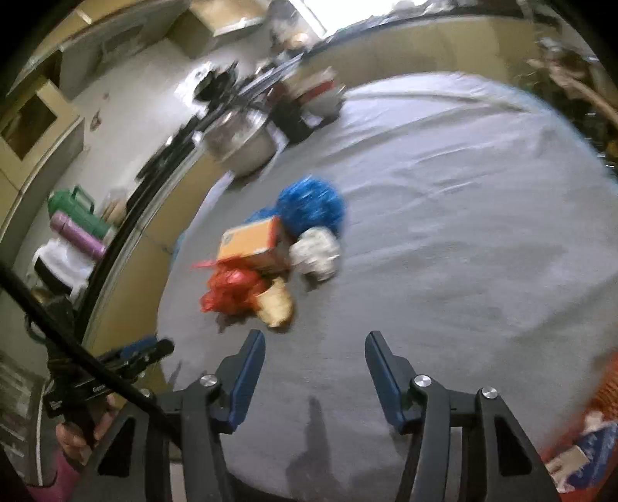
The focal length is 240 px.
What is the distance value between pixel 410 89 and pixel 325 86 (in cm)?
19.3

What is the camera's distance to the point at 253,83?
0.850 metres

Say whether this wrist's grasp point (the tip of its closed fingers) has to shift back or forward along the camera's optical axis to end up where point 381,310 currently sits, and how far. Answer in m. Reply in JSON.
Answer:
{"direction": "forward", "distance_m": 0.060}

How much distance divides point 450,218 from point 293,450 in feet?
0.825

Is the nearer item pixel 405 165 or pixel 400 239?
pixel 400 239

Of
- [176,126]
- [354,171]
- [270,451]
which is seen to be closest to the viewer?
[270,451]

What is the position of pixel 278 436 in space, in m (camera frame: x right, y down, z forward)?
(-0.030, 0.146, 0.172)

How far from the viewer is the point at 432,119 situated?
11.19 inches

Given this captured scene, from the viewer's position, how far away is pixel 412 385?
0.224 ft

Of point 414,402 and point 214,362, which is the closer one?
point 414,402

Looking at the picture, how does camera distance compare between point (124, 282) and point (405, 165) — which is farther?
point (124, 282)

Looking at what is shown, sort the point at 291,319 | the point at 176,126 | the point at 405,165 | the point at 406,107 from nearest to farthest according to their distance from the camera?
the point at 291,319 → the point at 405,165 → the point at 406,107 → the point at 176,126

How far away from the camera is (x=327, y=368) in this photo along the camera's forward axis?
188mm

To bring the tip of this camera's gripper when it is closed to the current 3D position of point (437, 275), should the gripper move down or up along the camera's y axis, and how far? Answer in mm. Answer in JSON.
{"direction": "up", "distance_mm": 34}

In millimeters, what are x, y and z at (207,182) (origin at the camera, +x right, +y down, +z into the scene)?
(-359, -306, 713)

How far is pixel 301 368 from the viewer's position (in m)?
0.200

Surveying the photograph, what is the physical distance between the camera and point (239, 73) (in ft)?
4.035

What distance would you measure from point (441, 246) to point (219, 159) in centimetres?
50.9

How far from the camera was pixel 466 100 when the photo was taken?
0.878 feet

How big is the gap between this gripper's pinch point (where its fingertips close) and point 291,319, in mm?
109

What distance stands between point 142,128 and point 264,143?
3.409 ft

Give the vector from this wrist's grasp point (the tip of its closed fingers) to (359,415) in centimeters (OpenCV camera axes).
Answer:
(3.4, 7.1, 2.3)

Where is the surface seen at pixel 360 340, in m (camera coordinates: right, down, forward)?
(0.039, 0.056, 0.186)

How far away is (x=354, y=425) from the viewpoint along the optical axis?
14.9 cm

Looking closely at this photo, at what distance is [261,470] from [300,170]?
0.437 meters

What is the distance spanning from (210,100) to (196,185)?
71.3 centimetres

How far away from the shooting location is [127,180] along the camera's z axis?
2.877ft
